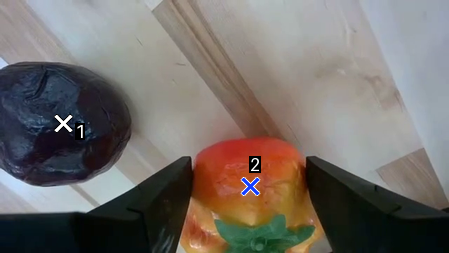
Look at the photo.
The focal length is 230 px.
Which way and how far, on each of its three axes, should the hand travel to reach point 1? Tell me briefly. Shift 0.080 meters to the left, 0.023 meters up and 0.005 meters back.
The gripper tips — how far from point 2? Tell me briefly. My estimate: 0.016 meters.
